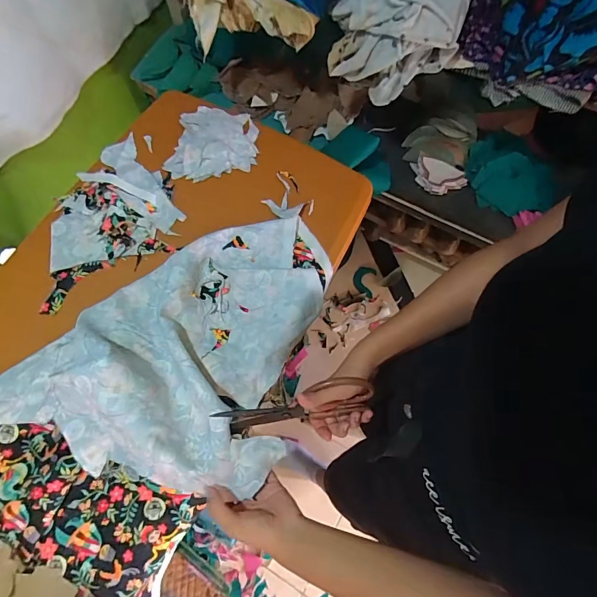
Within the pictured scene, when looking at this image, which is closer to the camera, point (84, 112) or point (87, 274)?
point (87, 274)

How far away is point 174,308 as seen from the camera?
56.2 cm

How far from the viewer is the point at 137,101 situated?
100.9 cm

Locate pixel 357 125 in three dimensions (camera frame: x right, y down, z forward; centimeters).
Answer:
(13.1, -38.3, 83.1)

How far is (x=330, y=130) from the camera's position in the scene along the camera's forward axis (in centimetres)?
83.4

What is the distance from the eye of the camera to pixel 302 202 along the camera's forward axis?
66.6 cm

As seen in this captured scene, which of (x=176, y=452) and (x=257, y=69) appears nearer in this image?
(x=176, y=452)

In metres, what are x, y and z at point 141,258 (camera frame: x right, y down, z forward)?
(-0.265, -0.069, 0.636)

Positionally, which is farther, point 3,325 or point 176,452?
point 3,325

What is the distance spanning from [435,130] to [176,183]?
533 millimetres

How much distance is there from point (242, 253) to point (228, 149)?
21.1 centimetres

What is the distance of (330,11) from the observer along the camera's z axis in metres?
0.594

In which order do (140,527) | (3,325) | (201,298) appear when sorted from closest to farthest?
1. (140,527)
2. (201,298)
3. (3,325)

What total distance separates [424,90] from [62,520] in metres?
1.036

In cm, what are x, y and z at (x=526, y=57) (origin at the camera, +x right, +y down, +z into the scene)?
(30.1, -32.0, 50.0)

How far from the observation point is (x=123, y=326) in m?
0.550

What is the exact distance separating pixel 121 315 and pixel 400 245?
90.5 cm

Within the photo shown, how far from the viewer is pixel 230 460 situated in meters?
0.455

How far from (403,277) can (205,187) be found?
907 mm

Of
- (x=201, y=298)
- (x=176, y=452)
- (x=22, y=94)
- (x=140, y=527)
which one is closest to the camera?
(x=176, y=452)

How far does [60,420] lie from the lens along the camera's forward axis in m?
0.514

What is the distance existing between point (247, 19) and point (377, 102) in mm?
269

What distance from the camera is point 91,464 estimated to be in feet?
1.641
